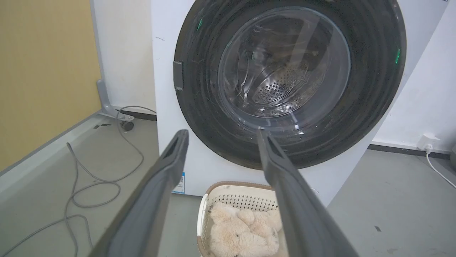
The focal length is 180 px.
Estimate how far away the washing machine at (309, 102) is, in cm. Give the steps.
Actual size ≈ 55.9 cm
Endpoints: (156, 102), (393, 102)
Size in pixels = 393 − 156 = 237 px
Depth = focal length × actual size ÷ size in pixels = 180 × 55.9 ÷ 237 = 42.5 cm
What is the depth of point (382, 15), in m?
0.297
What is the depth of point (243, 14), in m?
0.342
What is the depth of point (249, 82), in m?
0.462
